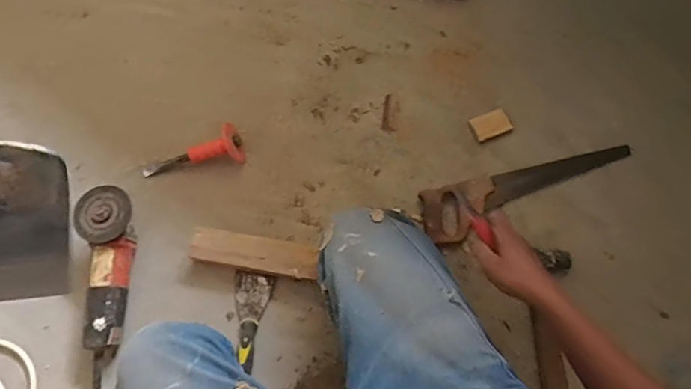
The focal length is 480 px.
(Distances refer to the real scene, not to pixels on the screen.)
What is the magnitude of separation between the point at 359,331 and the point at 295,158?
1.423ft

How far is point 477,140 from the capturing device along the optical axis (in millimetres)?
937

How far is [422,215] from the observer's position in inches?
34.89

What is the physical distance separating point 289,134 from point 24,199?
576 mm

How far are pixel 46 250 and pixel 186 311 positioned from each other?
0.408 m

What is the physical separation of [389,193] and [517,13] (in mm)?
492

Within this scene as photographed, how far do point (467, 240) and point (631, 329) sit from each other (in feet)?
1.057

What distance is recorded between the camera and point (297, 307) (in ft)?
2.811

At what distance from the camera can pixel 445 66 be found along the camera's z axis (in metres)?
1.008

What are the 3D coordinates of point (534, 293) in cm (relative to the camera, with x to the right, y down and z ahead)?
(22.0, 11.6, 54.5)

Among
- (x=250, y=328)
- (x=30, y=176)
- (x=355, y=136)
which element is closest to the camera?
(x=30, y=176)

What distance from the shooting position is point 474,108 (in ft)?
3.192

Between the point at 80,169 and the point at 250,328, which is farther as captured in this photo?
the point at 80,169

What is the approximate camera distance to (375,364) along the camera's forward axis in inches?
22.71

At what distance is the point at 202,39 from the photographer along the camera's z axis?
1.046 metres

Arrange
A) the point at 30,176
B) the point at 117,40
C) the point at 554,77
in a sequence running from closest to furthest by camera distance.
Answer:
1. the point at 30,176
2. the point at 117,40
3. the point at 554,77

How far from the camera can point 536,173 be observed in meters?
0.916

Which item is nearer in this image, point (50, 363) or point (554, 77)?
point (50, 363)

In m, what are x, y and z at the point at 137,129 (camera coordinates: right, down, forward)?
(-0.414, -0.131, 0.992)

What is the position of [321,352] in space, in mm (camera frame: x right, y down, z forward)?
(-41, 274, 835)

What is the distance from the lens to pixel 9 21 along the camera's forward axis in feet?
3.539

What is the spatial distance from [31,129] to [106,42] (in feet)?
0.794

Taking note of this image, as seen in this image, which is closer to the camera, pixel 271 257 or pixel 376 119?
pixel 271 257
